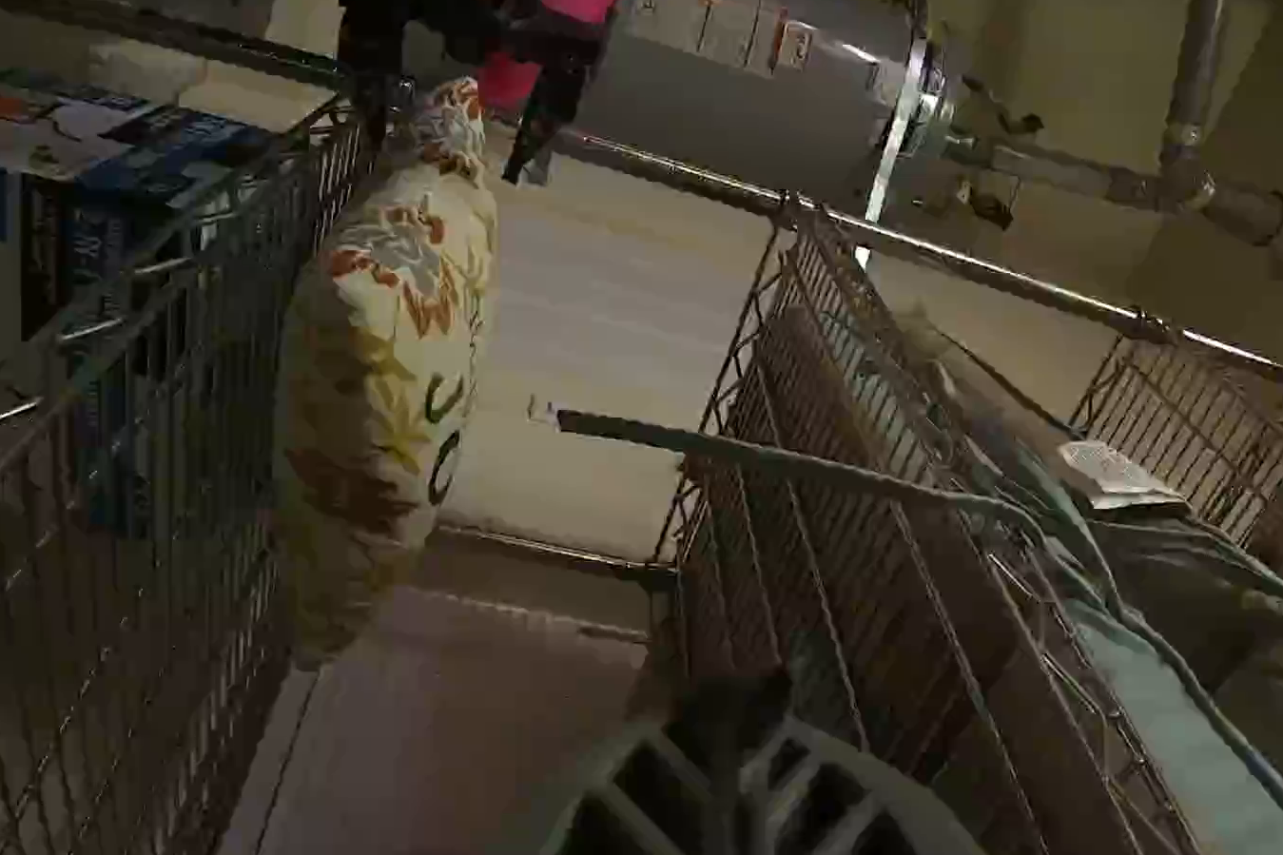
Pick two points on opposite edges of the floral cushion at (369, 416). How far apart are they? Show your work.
Real size ≈ 40.4 cm
Edge pixels: (328, 655), (425, 94)
Apparent size = √((425 - 328)² + (655 - 94)²) = 569 px
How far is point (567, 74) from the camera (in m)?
0.540
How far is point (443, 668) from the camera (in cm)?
102.3
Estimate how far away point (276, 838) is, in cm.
78.5
